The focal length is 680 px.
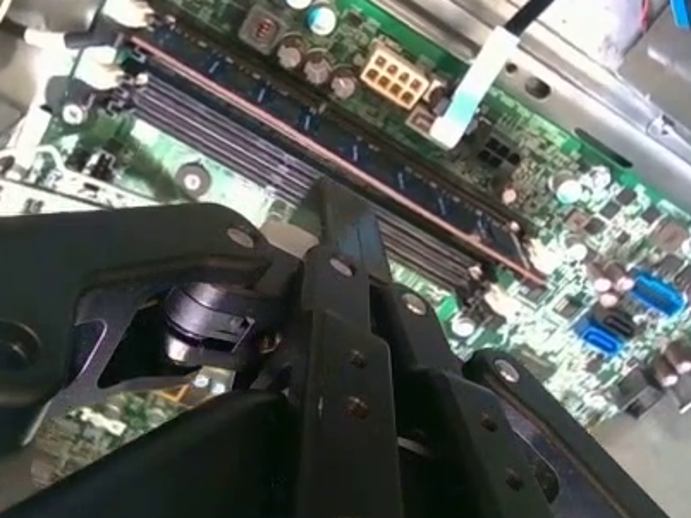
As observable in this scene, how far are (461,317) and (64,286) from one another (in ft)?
0.633

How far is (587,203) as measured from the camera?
0.234 m

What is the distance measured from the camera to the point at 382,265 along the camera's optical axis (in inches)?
5.38

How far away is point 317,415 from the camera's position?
0.078 m

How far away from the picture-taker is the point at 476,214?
0.217 m

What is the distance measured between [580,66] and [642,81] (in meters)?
0.024

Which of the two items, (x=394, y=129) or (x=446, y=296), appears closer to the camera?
(x=394, y=129)

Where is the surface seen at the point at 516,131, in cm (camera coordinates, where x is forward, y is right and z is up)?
(21.9, 5.5, 4.1)

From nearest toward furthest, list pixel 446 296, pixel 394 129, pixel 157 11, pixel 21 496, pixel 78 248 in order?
pixel 21 496 → pixel 78 248 → pixel 157 11 → pixel 394 129 → pixel 446 296

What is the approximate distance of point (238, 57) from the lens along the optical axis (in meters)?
0.198

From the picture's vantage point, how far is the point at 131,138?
21.8 cm

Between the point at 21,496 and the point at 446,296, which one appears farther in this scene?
the point at 446,296

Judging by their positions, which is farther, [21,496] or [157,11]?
[157,11]

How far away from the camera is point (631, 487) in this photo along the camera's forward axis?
0.330 ft

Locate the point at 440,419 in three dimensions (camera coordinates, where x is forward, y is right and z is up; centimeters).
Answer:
(9.2, 1.3, -2.1)

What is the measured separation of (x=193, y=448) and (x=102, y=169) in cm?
16.5

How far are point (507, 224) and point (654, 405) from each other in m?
0.105

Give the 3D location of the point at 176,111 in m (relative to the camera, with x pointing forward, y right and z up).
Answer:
(0.209, -0.053, 0.046)

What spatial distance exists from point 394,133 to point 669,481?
161 mm

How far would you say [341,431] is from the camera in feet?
0.253

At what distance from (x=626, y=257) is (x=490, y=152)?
72 millimetres

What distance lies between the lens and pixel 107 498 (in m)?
0.064

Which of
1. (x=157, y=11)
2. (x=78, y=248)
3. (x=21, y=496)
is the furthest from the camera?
(x=157, y=11)
